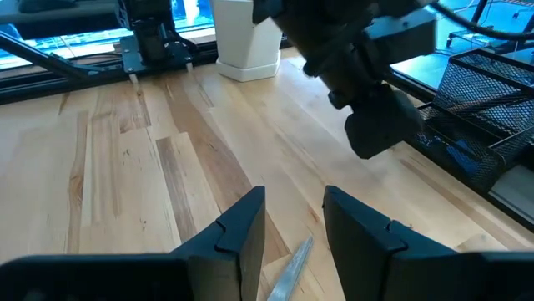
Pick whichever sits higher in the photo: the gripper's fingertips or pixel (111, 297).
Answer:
the gripper's fingertips
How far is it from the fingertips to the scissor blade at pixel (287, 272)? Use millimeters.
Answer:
147 mm
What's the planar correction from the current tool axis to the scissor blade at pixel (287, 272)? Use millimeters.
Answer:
2 mm to the right; 121 mm down
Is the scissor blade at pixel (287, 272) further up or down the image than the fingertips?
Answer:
down
